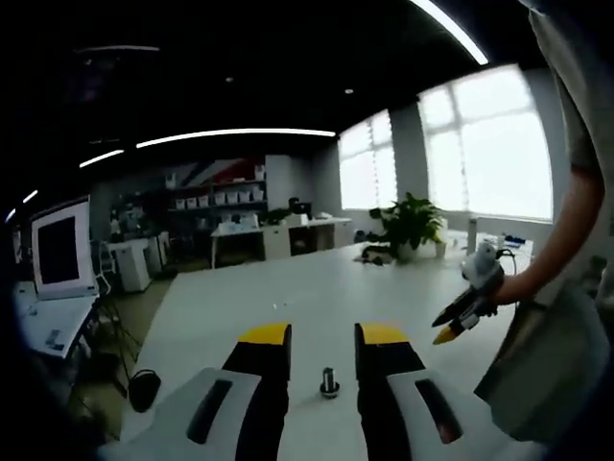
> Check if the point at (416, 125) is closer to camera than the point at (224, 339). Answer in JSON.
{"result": false}
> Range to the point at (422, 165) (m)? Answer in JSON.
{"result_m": 2.56}
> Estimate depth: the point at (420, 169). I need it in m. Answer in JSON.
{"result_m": 2.60}
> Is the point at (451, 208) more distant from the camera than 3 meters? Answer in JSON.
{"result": false}
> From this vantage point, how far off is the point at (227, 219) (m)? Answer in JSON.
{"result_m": 5.16}
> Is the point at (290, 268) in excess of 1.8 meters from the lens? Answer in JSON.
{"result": false}
